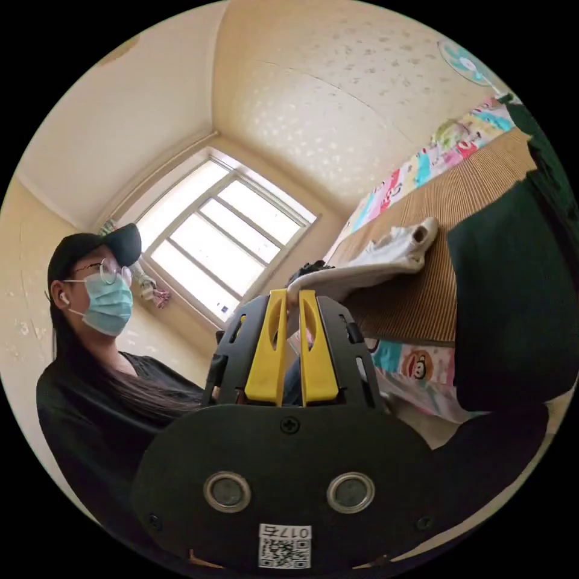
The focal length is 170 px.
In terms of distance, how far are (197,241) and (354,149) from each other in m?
2.010

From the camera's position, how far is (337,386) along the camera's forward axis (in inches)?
2.42

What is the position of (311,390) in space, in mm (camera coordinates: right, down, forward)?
(8, 37, 61)

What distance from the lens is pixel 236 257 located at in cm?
191.1

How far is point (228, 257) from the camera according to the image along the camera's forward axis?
189.1 centimetres

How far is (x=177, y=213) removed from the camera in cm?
187.8

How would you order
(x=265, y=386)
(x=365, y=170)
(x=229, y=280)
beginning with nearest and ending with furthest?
1. (x=265, y=386)
2. (x=365, y=170)
3. (x=229, y=280)

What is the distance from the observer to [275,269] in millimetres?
1865

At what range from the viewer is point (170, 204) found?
188.3 centimetres

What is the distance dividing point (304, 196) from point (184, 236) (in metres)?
1.629

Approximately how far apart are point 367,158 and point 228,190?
183.8 cm

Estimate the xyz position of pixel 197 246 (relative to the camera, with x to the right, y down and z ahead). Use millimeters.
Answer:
(-1136, -596, 1837)

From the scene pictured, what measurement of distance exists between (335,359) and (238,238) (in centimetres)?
211.8

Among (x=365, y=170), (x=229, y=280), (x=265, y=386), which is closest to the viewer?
(x=265, y=386)

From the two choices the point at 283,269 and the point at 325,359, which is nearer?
the point at 325,359

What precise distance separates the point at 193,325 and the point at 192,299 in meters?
0.296

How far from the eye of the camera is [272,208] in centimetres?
210.6

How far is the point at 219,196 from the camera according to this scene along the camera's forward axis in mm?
2007

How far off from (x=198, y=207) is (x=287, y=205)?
1223mm

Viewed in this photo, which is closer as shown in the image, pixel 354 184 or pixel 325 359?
pixel 325 359

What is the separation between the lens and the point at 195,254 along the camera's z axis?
5.965 ft

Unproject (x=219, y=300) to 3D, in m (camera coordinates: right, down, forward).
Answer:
(-0.785, 0.046, 1.784)

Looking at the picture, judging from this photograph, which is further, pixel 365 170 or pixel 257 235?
pixel 257 235
